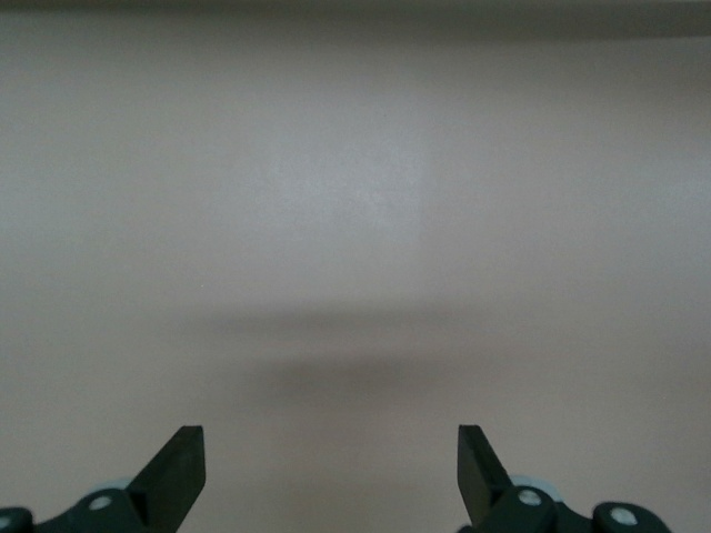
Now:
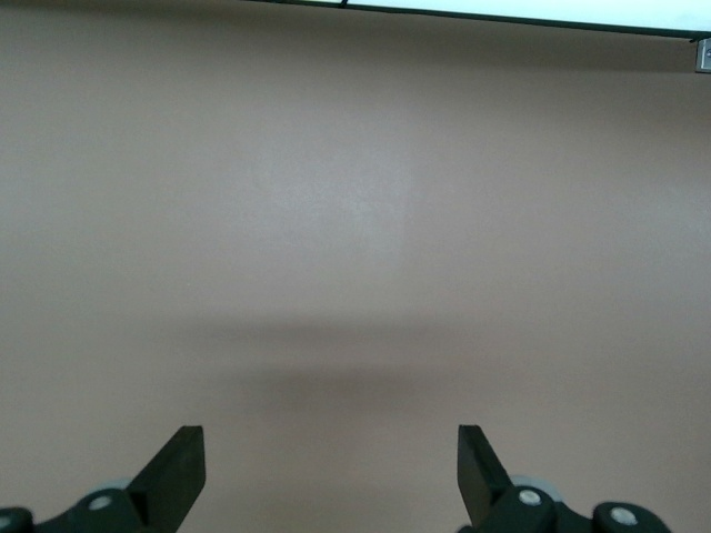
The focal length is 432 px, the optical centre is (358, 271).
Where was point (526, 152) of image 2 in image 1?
[544, 131]
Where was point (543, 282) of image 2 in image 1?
[567, 266]
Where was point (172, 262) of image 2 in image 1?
[185, 264]
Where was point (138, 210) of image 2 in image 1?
[147, 213]
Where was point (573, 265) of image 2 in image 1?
[598, 247]
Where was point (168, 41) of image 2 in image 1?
[167, 37]
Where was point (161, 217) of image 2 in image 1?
[171, 219]
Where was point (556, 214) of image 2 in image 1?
[578, 195]
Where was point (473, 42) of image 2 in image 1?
[484, 18]
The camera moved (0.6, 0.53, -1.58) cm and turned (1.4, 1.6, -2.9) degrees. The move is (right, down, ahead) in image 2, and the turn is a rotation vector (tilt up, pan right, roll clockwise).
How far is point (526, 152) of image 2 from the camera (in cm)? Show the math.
Same point in image 1: (544, 131)
Lens distortion: small
Corrected for the turn = (544, 131) rotated by (-1.4, -1.6, 2.9) degrees = (535, 153)
Parallax in x = 535 − 526 = 9 px, too small to triangulate
Depth ≈ 55.5 cm
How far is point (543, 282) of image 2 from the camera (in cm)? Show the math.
Same point in image 1: (567, 266)
Lens distortion: small
Corrected for the turn = (567, 266) rotated by (-1.4, -1.6, 2.9) degrees = (552, 287)
Parallax in x = 552 − 543 = 9 px, too small to triangulate
Depth ≈ 57.1 cm
